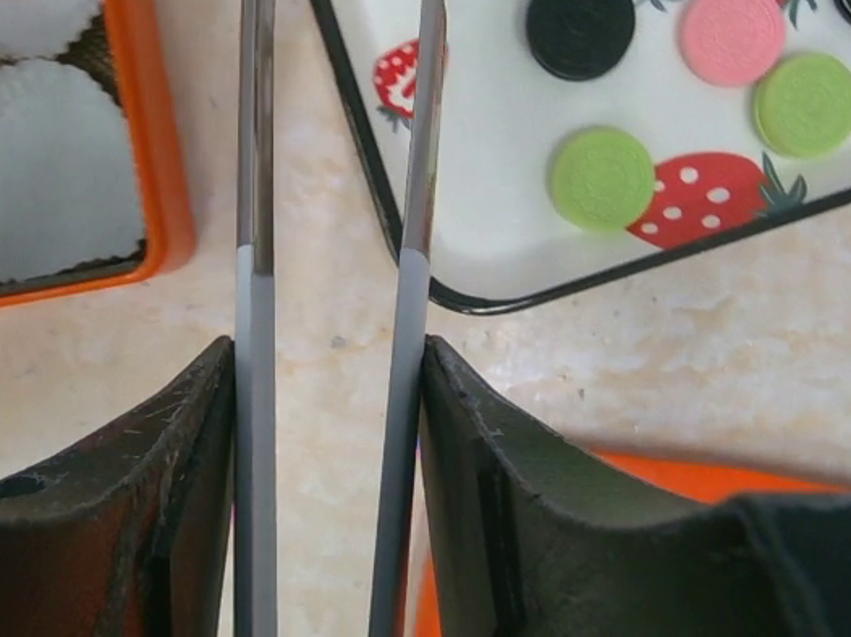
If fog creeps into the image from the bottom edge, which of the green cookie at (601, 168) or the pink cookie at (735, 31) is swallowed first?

the green cookie

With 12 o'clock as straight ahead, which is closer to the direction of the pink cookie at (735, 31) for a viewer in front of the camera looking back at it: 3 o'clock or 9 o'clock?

9 o'clock

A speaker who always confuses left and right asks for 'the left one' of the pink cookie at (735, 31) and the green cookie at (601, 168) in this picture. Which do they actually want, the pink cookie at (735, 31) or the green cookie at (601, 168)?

the pink cookie

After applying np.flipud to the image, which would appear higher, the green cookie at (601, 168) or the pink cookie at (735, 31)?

the green cookie

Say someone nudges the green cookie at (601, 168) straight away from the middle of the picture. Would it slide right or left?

right

